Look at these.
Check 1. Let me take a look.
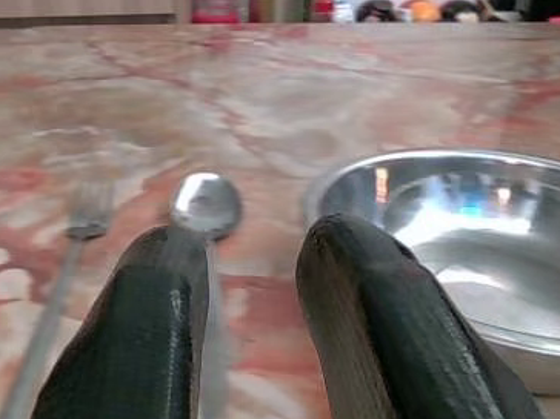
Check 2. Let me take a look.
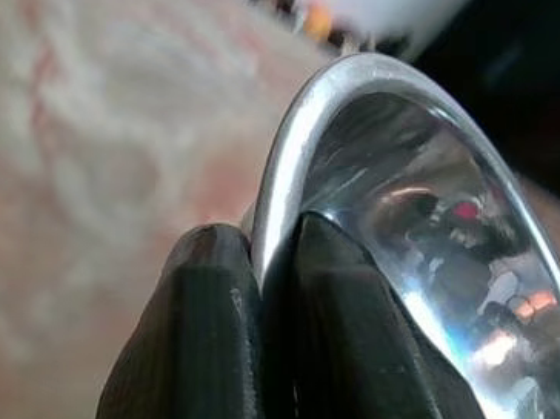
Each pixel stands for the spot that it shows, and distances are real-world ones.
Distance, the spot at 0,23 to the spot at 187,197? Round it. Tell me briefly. They're about 0.15 meters apart.
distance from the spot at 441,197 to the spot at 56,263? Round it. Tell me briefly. The distance is about 0.14 meters.
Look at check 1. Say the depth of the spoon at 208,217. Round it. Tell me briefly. 0.34 meters.
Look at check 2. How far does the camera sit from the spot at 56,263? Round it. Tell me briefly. I'd say 0.23 meters.
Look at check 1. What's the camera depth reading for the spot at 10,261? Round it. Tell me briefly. 0.31 meters from the camera.
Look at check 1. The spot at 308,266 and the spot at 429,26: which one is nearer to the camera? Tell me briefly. That's the spot at 308,266.
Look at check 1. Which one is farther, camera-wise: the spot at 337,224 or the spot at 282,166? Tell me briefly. Farther: the spot at 282,166
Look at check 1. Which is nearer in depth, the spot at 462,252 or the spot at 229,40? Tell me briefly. The nearer one is the spot at 462,252.
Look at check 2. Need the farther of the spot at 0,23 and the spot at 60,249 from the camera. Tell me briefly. The spot at 0,23 is deeper.
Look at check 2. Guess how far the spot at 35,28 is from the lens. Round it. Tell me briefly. Looks like 0.37 meters.
